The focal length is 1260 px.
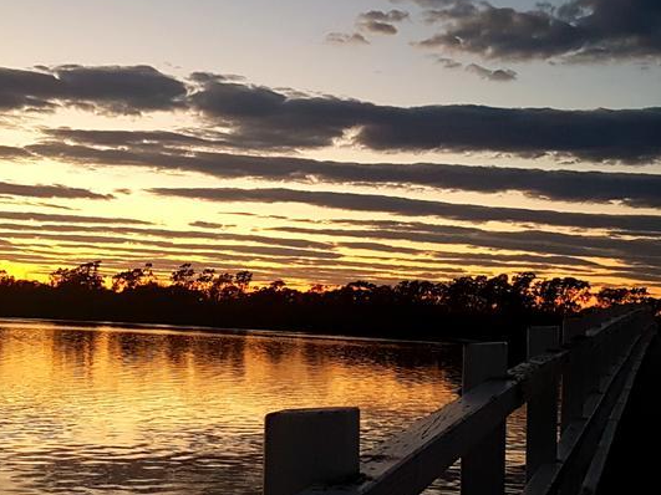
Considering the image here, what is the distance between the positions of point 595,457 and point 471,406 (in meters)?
7.06

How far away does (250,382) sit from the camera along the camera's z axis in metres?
39.4

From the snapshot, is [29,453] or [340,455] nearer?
[340,455]

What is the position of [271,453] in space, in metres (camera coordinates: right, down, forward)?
(-0.11, 0.38, 2.30)

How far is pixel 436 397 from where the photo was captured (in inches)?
1299

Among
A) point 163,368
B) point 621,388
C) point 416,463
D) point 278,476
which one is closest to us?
point 278,476

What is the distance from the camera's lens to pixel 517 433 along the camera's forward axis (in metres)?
22.6

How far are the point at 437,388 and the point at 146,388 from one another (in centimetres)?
852

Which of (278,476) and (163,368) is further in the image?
(163,368)

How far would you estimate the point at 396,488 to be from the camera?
107 inches

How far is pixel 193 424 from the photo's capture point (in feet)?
84.1

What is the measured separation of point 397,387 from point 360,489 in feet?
115

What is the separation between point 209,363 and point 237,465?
3240 centimetres

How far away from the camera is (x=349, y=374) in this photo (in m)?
43.9

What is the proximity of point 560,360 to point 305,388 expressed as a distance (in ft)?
96.7

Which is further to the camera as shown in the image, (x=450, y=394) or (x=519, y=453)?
(x=450, y=394)

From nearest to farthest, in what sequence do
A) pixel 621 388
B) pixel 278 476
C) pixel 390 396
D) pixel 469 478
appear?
pixel 278 476 → pixel 469 478 → pixel 621 388 → pixel 390 396

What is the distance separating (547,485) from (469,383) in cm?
169

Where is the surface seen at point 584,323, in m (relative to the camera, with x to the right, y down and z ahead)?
(2.10, 0.63, 10.38)

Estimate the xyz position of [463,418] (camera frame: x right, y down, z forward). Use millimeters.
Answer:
(385, 495, 3628)

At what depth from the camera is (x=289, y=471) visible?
2.30 metres

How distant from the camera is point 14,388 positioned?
3595 centimetres

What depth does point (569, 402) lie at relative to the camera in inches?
346
